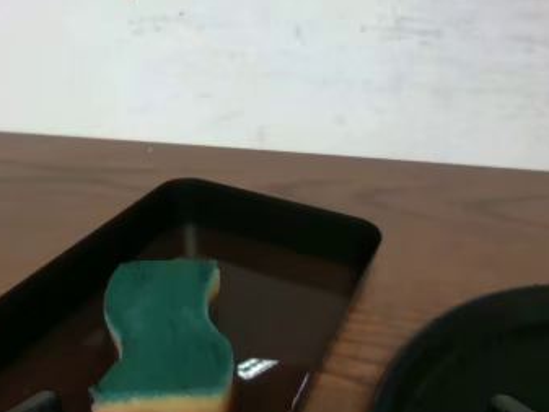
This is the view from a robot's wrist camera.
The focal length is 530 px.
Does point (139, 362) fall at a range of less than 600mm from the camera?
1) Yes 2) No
1
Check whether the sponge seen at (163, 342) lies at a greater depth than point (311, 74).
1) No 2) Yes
1
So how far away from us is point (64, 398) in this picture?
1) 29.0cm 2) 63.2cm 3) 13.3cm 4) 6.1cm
1
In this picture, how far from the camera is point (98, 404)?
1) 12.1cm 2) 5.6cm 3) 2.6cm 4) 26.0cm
4
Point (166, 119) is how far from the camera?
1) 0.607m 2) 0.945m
1
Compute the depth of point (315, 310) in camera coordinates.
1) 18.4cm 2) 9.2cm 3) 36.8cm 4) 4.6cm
3
